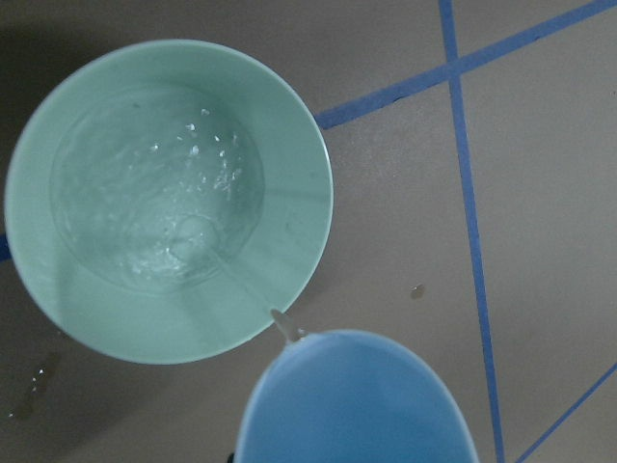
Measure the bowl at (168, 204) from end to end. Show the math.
Real size ≈ 11.9 cm
Endpoints: (6, 201), (332, 201)
Size in the image = 332 − 6 = 326 px
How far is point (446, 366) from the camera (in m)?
0.34
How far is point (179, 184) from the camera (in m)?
0.20
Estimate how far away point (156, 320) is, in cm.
18.9
